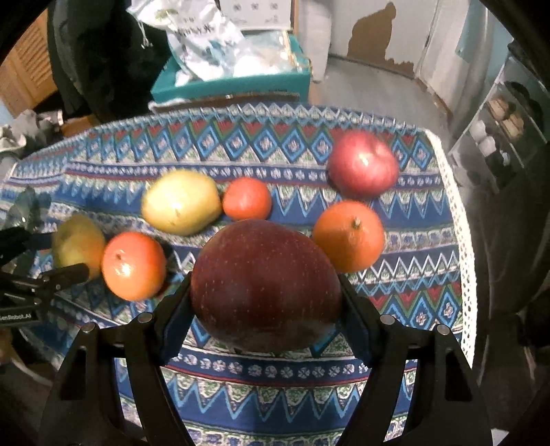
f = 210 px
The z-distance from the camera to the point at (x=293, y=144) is 0.250m.
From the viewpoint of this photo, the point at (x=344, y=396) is 0.134m away.
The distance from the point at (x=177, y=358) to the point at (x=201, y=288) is 0.133m.
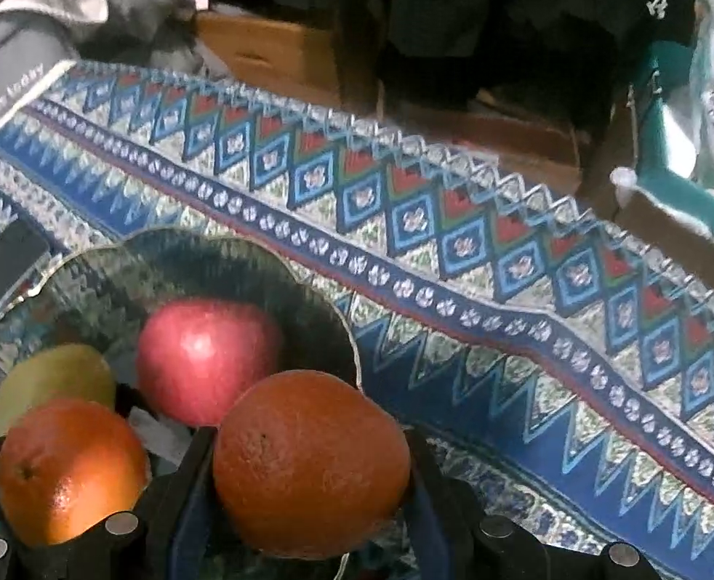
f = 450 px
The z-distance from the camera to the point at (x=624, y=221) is 0.389m.
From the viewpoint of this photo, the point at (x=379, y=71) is 0.761m away.
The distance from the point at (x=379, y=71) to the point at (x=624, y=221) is 0.543m.
